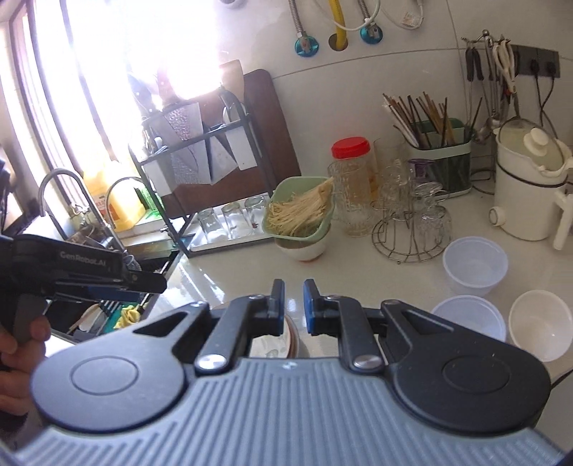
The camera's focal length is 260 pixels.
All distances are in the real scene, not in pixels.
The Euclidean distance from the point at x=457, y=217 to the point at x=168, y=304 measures 68.2 centimeters.
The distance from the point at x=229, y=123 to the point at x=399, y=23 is 45.9 centimeters.
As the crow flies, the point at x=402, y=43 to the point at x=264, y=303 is 64.9 centimeters.
